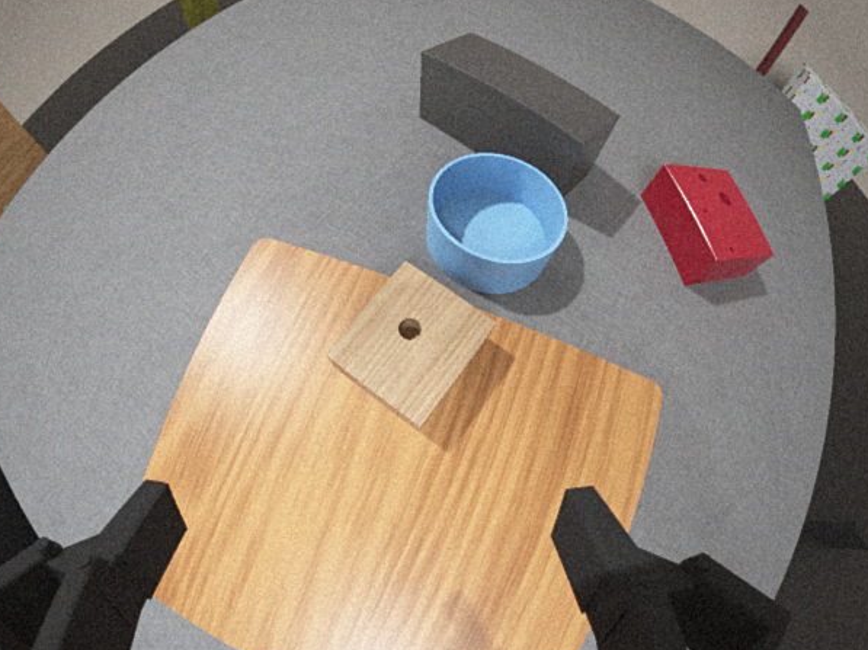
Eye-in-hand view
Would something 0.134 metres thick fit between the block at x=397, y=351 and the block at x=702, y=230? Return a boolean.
True
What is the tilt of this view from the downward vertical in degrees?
21
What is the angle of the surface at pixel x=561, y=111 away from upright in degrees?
90
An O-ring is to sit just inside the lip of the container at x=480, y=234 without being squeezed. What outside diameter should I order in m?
0.096
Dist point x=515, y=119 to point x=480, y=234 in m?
0.101
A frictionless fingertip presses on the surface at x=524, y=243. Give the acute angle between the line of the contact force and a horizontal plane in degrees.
90
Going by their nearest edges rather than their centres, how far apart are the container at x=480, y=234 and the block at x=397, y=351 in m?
0.024
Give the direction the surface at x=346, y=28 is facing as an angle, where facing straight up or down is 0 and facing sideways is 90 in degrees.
0
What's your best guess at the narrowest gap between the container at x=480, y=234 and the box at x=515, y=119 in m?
0.019
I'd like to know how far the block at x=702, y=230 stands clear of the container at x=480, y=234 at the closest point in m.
0.129
